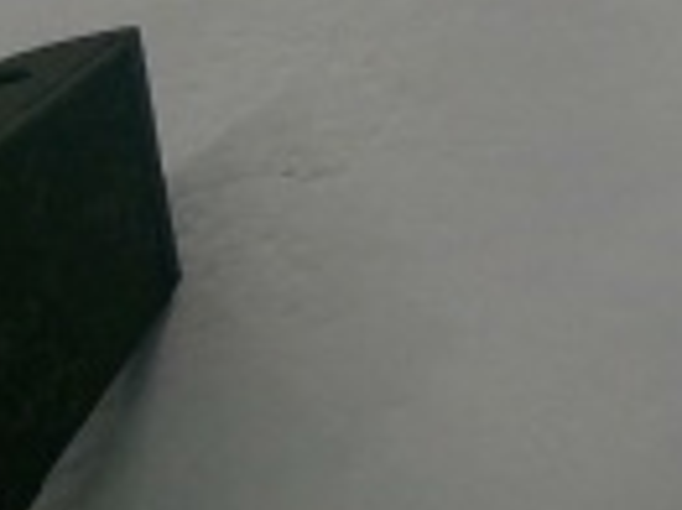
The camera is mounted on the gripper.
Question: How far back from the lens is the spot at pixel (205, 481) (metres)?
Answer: It's 0.098 metres away.

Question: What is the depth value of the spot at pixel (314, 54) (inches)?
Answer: It's 4.3 inches away.

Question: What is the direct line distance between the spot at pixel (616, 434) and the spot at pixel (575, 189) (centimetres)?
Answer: Straight line: 2.2 centimetres.

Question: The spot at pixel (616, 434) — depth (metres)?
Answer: 0.092 metres from the camera.

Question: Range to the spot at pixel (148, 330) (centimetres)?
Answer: I'd estimate 10.3 centimetres.

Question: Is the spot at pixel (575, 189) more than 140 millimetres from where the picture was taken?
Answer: No

